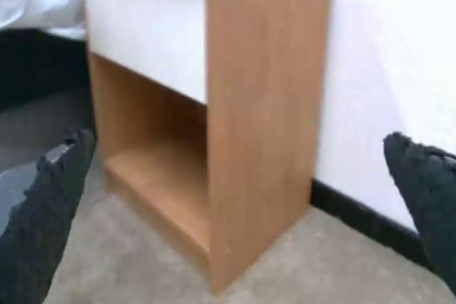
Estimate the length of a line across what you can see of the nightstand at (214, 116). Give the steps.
Physical size ≈ 51.1 cm
Endpoints: (95, 117), (320, 116)
Apparent size = sqrt((320 - 95)^2 + (117 - 116)^2) = 225 px
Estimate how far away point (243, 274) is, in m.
0.680
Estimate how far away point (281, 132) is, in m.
0.675
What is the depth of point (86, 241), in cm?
75.2
